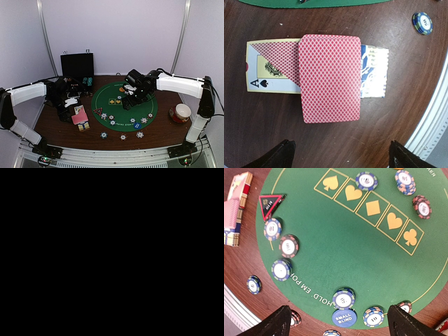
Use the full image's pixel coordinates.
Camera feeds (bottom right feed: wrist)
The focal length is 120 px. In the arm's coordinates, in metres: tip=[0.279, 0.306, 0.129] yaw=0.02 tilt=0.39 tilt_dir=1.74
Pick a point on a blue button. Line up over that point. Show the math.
Blue button: pixel (344, 317)
Going straight down, the gripper lands at: (343, 280)
Error right in the picture ≈ 0.001 m
Error up in the picture ≈ -0.079 m
Picture right, in the arm's axes = (cos(yaw), sin(yaw)) = (cos(0.02), sin(0.02)) = (1.000, 0.020)
Picture up, in the arm's axes = (-sin(yaw), cos(yaw)) = (-0.020, 1.000)
Move = error right × picture right + error up × picture up = 0.001 × (1.000, 0.020) + (-0.079) × (-0.020, 1.000) = (0.003, -0.079) m
Target = tip + move = (0.279, 0.306) + (0.003, -0.079) = (0.282, 0.227) m
Length of the move = √(0.003² + (-0.079)²) = 0.079 m
Lined up to begin with (within 0.02 m)? 0.079 ≥ 0.02, so no
